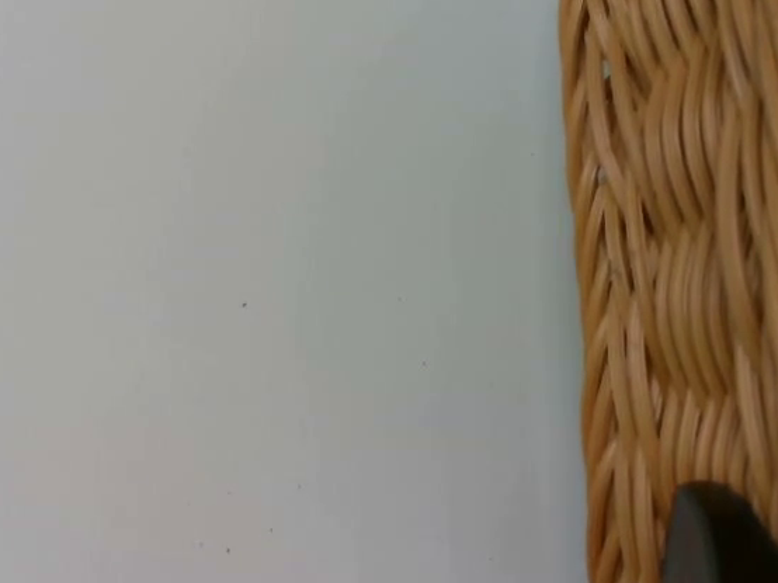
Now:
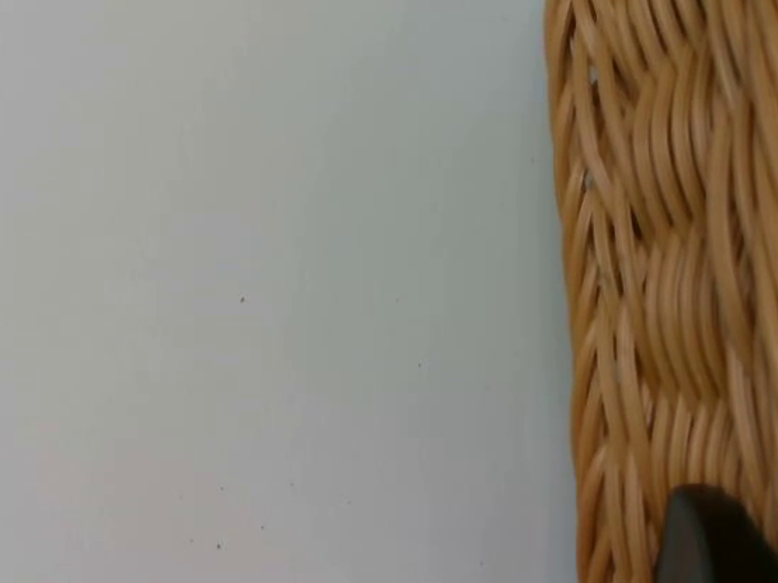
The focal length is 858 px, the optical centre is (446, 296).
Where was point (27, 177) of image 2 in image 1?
[32, 194]
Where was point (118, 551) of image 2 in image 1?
[131, 560]
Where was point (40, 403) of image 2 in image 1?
[50, 417]
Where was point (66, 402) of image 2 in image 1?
[76, 415]
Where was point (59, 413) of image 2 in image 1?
[69, 426]
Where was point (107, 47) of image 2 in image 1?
[107, 63]
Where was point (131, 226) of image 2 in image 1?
[135, 240]
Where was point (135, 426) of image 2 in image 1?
[144, 437]
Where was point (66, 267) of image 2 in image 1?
[73, 282]
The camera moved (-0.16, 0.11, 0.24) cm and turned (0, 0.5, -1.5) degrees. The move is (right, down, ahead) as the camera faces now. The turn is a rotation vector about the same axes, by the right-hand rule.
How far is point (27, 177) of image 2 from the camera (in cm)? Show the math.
Same point in image 1: (32, 194)
Lens distortion: small
Without the rotation = (32, 194) rotated by (0, -0.5, 1.5) degrees = (26, 183)
Disparity in y = 183 - 177 = 6 px, too small to triangulate
Depth ≈ 21.1 cm
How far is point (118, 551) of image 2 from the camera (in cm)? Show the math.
Same point in image 1: (131, 560)
Lens distortion: small
Without the rotation = (131, 560) rotated by (0, -0.5, 1.5) degrees = (116, 552)
Disparity in x = 116 - 118 = -2 px, too small to triangulate
Depth ≈ 20.9 cm
